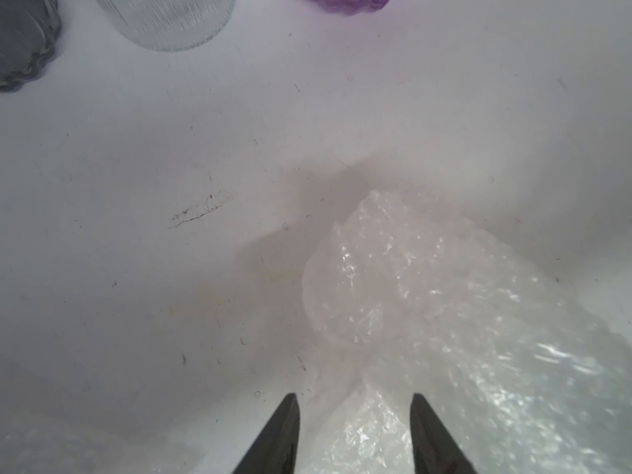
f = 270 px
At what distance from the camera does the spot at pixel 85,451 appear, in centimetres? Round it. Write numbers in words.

Fifteen centimetres

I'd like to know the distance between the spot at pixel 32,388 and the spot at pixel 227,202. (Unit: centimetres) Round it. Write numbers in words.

Fourteen centimetres

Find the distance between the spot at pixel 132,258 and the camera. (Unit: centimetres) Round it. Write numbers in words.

Sixteen centimetres

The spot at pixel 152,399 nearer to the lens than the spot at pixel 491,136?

Yes

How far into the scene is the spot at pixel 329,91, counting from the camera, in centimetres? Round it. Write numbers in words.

Nineteen centimetres

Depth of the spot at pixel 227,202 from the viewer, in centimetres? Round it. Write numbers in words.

Seventeen centimetres

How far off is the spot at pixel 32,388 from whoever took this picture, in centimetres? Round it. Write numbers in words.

Fifteen centimetres

